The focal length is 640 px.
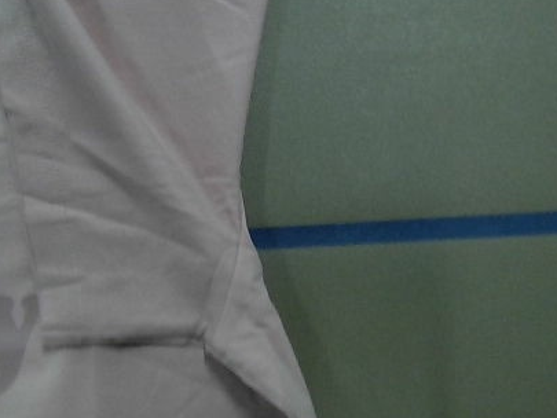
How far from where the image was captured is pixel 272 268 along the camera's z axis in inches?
10.91

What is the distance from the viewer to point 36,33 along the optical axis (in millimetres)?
296

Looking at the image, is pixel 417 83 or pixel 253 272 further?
pixel 417 83

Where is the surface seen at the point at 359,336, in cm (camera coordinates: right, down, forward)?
(3.5, 5.4, 27.1)

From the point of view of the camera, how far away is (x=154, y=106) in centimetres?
28.7

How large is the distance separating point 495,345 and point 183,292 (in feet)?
0.437

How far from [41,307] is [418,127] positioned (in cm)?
18.3

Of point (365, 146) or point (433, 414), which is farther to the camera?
point (365, 146)

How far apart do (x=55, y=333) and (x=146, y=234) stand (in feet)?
0.192

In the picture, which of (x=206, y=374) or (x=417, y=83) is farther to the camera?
(x=417, y=83)

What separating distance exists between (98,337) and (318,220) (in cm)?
10.8

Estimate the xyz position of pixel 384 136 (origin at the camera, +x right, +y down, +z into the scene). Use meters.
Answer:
(0.046, -0.031, 0.285)

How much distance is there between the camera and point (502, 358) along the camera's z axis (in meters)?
0.268

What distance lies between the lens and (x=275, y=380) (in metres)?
0.253

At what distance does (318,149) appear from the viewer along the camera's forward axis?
0.285 m

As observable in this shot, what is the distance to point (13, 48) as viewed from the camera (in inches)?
11.63

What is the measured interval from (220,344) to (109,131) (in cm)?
10.9

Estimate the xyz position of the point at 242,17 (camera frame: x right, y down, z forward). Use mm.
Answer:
(-17, -87, 295)

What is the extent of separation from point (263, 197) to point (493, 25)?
4.97 inches

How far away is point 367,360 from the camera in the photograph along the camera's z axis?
26.9cm

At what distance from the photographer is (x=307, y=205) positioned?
0.281 metres
